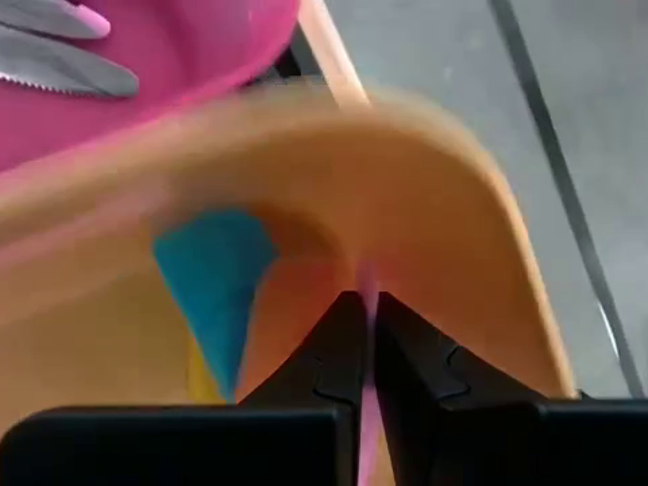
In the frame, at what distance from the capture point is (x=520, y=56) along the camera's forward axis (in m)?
1.378

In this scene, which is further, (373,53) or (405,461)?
(373,53)

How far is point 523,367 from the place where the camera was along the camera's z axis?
92 mm

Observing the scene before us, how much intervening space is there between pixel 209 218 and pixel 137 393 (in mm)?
54

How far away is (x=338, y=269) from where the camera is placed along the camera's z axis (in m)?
0.117

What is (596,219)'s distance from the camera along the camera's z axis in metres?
1.565

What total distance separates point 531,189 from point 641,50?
0.778m

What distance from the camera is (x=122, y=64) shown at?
116 mm

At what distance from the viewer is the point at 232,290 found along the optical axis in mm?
118

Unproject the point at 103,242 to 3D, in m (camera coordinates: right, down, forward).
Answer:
(-0.055, 0.000, 0.109)

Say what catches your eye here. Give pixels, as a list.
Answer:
- orange bin [469,176]

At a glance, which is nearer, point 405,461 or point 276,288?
point 405,461

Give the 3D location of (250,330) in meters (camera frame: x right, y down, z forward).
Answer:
(-0.020, 0.024, 0.120)

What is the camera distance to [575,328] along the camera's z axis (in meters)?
1.566

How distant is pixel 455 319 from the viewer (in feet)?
0.328

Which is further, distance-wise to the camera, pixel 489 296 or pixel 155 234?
pixel 155 234

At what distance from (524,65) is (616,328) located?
1.054 meters
